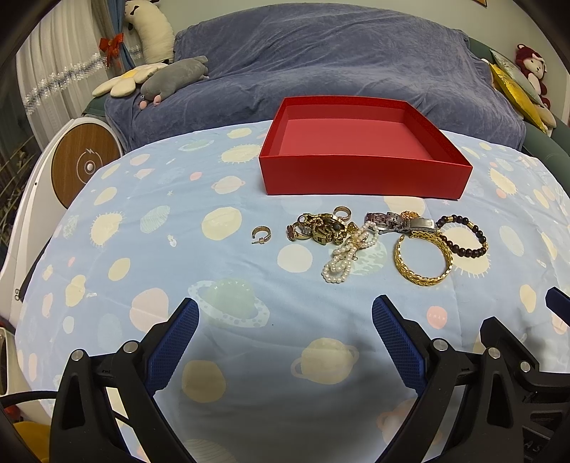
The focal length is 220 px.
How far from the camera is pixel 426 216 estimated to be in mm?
200

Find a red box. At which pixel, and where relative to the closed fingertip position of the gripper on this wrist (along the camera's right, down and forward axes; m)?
(363,176), offset (0.078, -0.099, 0.078)

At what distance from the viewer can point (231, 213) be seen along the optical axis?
0.231 meters

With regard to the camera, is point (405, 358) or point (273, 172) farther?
point (273, 172)

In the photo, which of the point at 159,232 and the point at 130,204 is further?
the point at 130,204

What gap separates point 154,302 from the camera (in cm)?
16.8

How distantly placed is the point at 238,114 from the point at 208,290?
838 mm

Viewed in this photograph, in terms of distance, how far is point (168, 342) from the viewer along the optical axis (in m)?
0.076

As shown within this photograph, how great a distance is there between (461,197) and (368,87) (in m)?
0.699

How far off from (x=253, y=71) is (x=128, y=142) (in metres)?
0.773

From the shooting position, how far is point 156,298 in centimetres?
17.1

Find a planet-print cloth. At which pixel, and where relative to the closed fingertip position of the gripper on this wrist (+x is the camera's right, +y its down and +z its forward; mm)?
[142,249], offset (-163, -24, 82)

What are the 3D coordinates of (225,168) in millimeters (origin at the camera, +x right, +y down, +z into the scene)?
(-86, -100, 292)

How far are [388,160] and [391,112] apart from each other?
0.819 ft

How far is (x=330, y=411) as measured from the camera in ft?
0.347

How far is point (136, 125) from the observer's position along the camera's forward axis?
0.827 m

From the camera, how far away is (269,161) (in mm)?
208

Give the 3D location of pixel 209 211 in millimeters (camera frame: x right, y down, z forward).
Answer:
(-87, -32, 237)

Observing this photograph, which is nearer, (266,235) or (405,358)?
(405,358)

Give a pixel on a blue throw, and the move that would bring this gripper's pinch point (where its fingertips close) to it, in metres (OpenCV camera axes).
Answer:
[320,64], offset (0.173, -0.920, 0.715)
